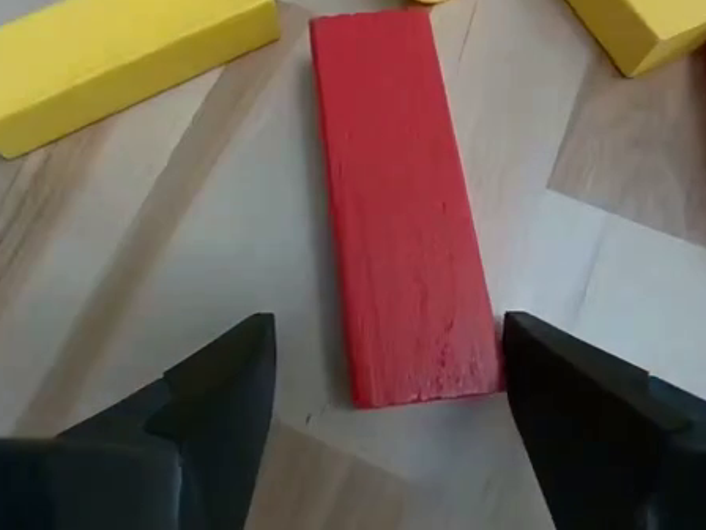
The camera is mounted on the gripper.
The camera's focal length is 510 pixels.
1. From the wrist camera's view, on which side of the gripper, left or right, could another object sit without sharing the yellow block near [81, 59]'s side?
right
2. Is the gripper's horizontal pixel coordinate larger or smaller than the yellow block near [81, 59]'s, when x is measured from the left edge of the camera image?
larger
